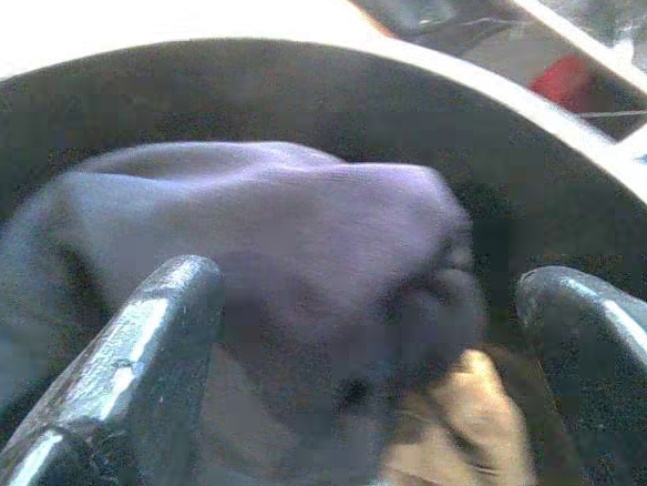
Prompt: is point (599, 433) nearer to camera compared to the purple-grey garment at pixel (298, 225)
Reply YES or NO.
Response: YES

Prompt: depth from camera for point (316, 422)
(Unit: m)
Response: 0.123 metres

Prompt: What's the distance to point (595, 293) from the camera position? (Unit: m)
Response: 0.078 metres

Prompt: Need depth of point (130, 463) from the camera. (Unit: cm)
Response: 6.2 centimetres

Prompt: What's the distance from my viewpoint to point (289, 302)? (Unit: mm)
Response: 112 millimetres

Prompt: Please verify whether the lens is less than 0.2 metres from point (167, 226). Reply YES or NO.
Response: YES

